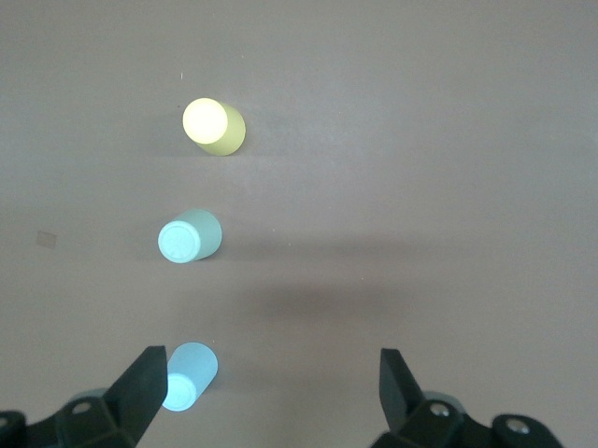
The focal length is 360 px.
What two moves in the plane at right angles to the fingers would put the TCP in line with the blue cup (centimeters)?
Left 14.4 cm, down 18.9 cm
How far is it, along the gripper's heading, from the fingertips to the blue cup (centimeters)?
~32.0 cm
